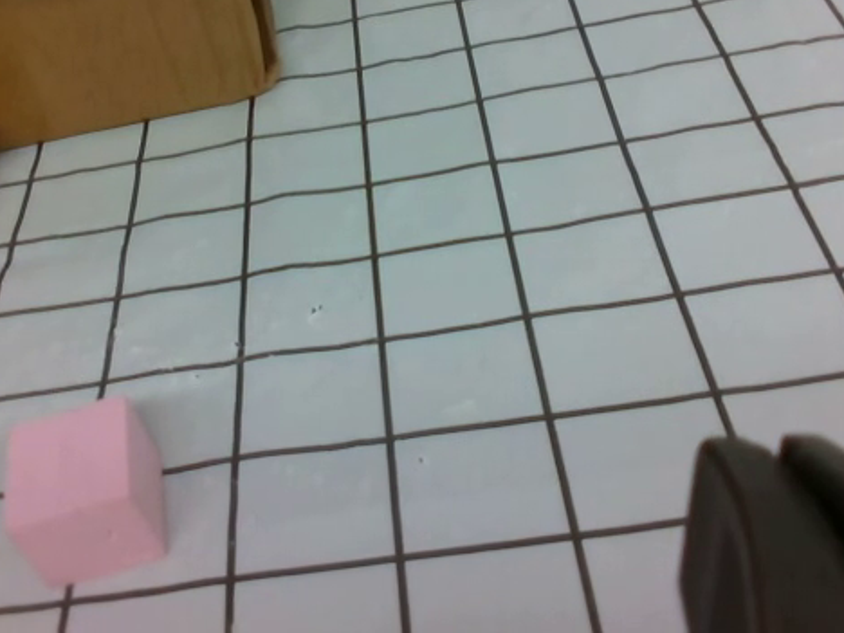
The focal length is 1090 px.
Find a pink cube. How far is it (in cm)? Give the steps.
Position in the image: (85, 489)
Opposite edges: (60, 415), (108, 576)
Span in the image = √((108 − 60)² + (576 − 415)²) = 168 px
Actual span ≈ 5.2 cm
Distance = focal length × actual span / span in the image = 1090 × 5.2 / 168 = 33.7 cm
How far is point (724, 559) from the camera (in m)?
0.105
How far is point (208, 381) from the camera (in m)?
0.392
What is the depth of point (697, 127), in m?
0.451
